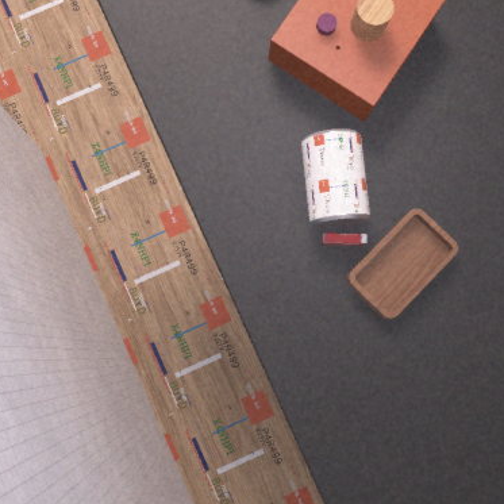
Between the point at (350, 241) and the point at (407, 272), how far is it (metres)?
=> 0.08
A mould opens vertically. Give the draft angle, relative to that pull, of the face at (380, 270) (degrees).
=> 90
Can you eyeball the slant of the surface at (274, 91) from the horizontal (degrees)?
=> 0
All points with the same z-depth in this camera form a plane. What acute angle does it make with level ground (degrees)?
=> 7
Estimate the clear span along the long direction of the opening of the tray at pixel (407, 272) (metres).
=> 0.12
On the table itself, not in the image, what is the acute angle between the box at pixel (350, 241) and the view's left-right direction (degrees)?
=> 1
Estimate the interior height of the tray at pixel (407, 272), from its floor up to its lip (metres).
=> 0.02
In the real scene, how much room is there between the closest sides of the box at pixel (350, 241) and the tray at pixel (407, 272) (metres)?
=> 0.01
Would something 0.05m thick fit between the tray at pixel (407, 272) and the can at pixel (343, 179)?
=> No
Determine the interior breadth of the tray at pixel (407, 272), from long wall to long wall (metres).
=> 0.06
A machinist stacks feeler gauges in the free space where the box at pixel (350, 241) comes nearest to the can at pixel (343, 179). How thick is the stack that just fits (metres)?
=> 0.01
